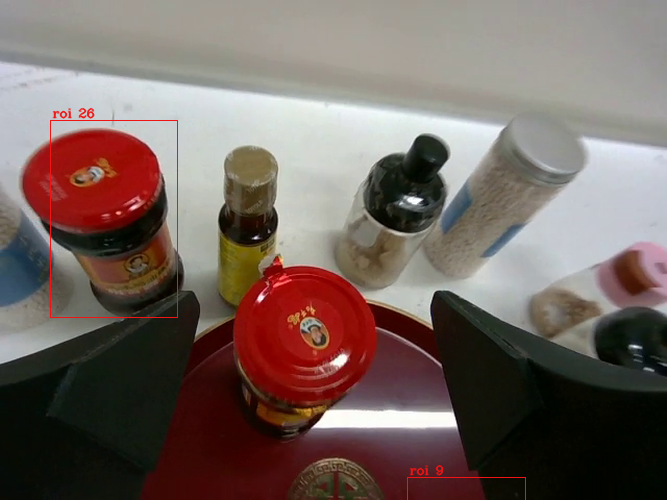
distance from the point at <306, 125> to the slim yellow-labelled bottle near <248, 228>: 10 inches
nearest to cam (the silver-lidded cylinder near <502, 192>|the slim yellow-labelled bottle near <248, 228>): The slim yellow-labelled bottle
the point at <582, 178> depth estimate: 20 inches
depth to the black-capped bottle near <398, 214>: 11 inches
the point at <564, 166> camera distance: 10 inches
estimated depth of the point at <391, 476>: 11 inches
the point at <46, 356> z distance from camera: 3 inches
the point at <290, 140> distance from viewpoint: 17 inches
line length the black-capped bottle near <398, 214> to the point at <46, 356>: 9 inches
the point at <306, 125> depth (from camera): 18 inches
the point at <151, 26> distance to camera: 17 inches
